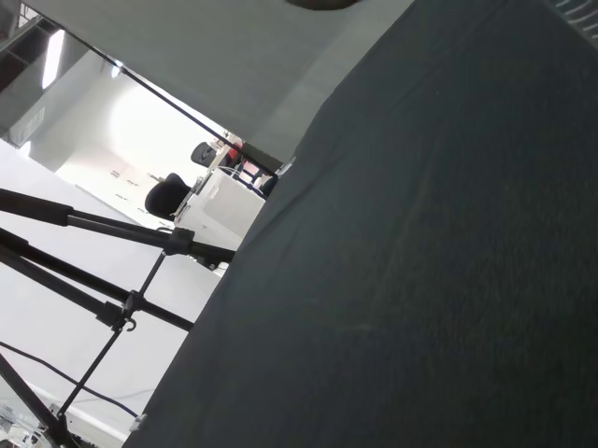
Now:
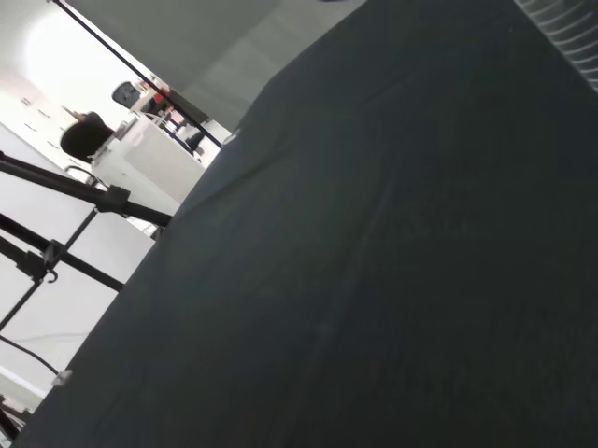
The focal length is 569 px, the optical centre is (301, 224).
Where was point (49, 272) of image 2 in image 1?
[127, 320]
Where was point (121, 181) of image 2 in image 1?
[202, 233]
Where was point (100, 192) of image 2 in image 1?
[166, 236]
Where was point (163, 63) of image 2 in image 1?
[228, 115]
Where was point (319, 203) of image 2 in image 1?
[363, 203]
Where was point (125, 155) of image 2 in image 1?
[204, 208]
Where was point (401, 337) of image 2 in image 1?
[445, 320]
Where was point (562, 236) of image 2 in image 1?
out of view
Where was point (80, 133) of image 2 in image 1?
[162, 193]
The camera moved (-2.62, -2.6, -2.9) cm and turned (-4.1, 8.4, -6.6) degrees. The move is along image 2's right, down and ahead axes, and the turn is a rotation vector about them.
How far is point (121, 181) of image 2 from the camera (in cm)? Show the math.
Match in image 1: (202, 233)
Lens distortion: small
Corrected for the turn = (202, 233) rotated by (4.1, -8.4, 6.6) degrees = (115, 175)
Disparity in x = 115 - 121 = -6 px, too small to triangulate
Estimated depth ≈ 280.1 cm
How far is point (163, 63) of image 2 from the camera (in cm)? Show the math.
Match in image 1: (228, 115)
Lens distortion: small
Corrected for the turn = (228, 115) rotated by (4.1, -8.4, 6.6) degrees = (155, 55)
Disparity in x = 155 - 163 = -8 px, too small to triangulate
Estimated depth ≈ 230.9 cm
